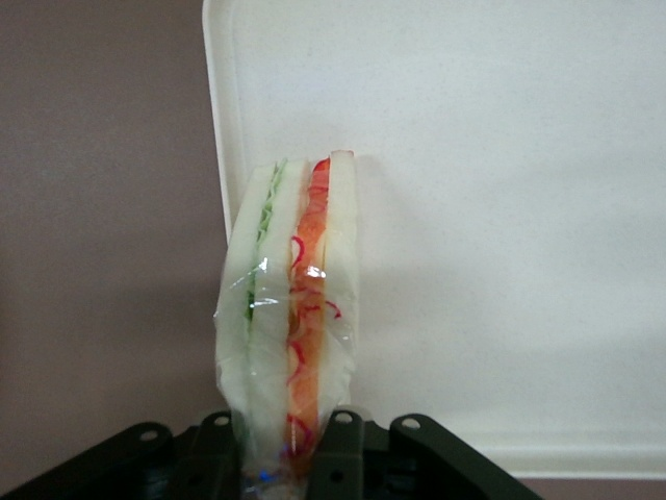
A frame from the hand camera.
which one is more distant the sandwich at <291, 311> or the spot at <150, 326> The spot at <150, 326>
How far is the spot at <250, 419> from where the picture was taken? 11.9cm
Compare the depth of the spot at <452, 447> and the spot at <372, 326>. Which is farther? The spot at <372, 326>
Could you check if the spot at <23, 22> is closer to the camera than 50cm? Yep
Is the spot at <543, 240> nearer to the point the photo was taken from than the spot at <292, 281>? Nope
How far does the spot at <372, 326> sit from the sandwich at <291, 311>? 8.5cm
